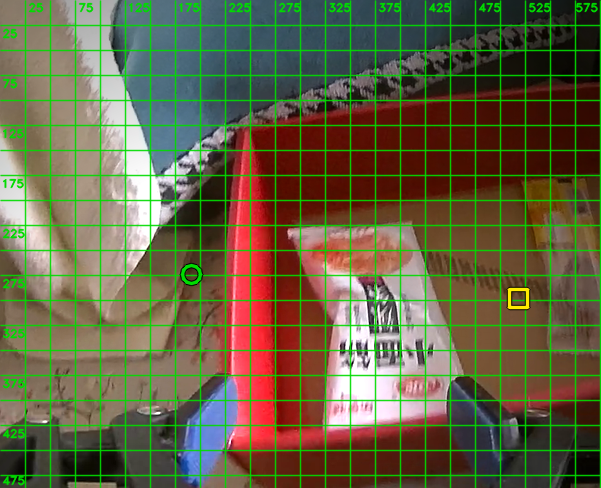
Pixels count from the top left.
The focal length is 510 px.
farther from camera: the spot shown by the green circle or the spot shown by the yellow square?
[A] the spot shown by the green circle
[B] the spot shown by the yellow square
[A]
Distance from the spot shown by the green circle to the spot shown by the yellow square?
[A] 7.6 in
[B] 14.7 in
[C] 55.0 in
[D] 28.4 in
[A]
